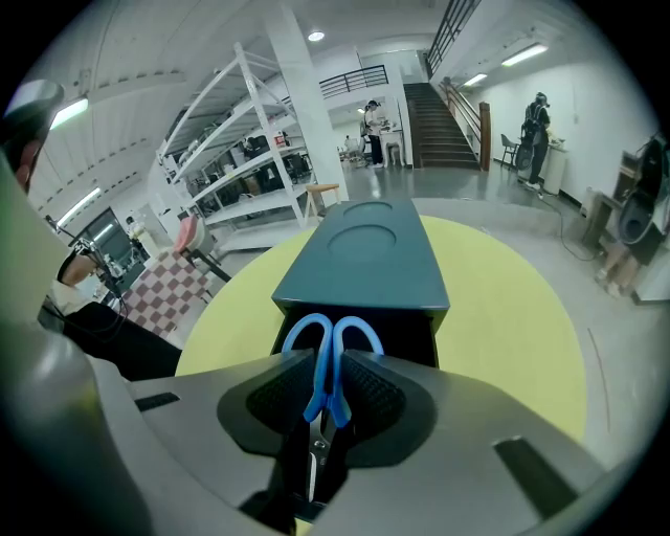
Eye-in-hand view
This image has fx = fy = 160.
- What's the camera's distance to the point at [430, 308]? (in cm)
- The depth is 9.2 cm.
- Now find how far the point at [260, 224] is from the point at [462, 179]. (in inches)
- Roughly 117.2 in in a straight line.
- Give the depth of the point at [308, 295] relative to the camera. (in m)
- 0.127 m, roughly.
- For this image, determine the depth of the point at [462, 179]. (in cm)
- Maybe 157.9 cm.
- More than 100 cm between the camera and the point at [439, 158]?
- yes
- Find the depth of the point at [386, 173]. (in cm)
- Maybe 239.1 cm.
